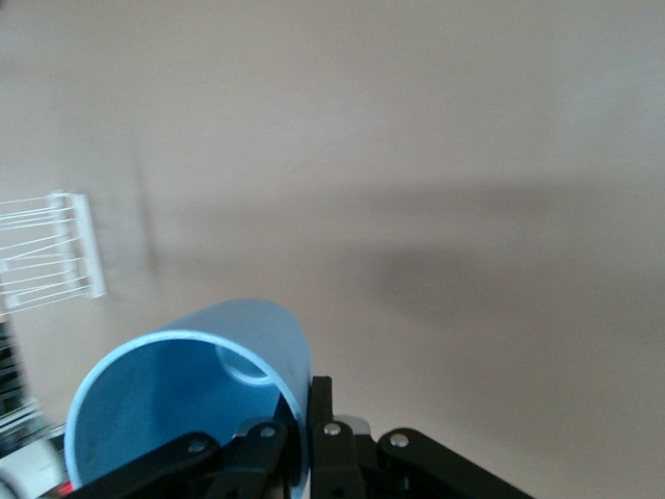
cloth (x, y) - not visible
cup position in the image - (197, 400)
